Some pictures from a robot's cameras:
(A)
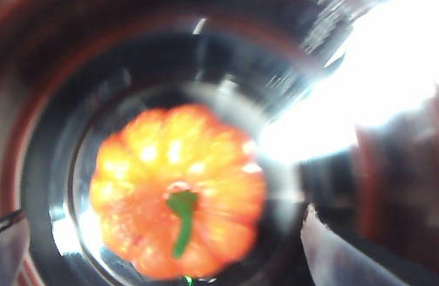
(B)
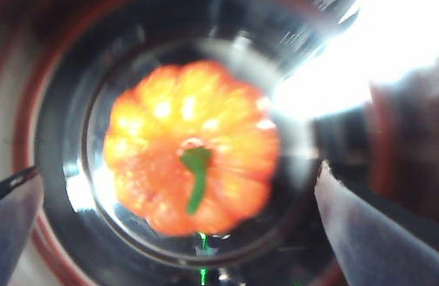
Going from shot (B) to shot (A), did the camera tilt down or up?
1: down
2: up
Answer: 2
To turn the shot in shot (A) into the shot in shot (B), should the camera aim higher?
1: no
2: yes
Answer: 1
